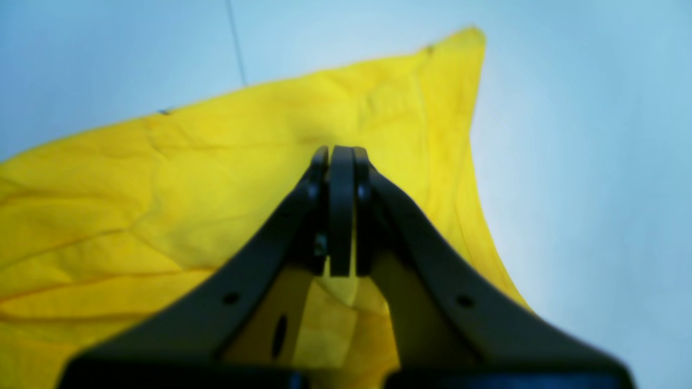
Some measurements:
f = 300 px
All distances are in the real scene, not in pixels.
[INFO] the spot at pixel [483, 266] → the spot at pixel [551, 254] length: 4.0cm
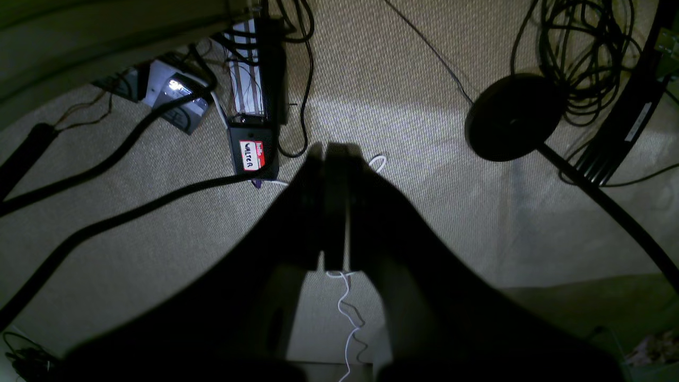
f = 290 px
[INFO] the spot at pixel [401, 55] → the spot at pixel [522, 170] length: 45.4cm
